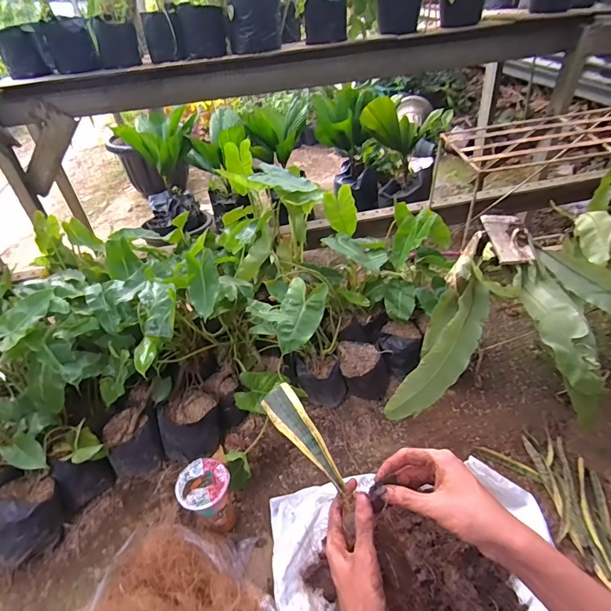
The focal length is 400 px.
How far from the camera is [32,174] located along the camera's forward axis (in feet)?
4.130

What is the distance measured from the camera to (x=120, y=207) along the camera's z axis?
8.189 feet

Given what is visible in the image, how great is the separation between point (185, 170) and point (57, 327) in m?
1.938

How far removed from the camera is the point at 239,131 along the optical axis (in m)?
1.813

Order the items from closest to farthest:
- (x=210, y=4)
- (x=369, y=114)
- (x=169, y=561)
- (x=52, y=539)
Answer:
(x=169, y=561), (x=52, y=539), (x=210, y=4), (x=369, y=114)

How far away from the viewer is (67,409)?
909 millimetres

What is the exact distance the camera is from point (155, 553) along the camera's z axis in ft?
2.068

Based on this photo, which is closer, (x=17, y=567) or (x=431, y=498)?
(x=431, y=498)

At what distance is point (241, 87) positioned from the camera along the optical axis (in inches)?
49.99

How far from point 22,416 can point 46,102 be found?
2.910 ft

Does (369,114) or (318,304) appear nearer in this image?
(318,304)

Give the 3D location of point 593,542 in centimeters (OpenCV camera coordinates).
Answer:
(51.1, 41.9, 71.6)

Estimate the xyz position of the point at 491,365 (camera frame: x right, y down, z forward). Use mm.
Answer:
(470, 153, 1022)

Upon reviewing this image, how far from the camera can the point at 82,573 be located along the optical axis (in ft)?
2.539

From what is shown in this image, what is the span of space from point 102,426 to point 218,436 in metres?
0.267

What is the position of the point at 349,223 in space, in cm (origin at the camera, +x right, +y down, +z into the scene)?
(10.5, -19.7, 97.5)

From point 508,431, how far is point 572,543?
0.226m

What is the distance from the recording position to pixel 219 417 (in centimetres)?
94.6

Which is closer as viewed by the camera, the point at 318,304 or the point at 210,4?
the point at 318,304

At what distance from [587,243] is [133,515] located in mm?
1115

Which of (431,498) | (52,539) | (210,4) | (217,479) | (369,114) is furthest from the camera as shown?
(369,114)

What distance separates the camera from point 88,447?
2.552ft

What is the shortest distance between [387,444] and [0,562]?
785 millimetres
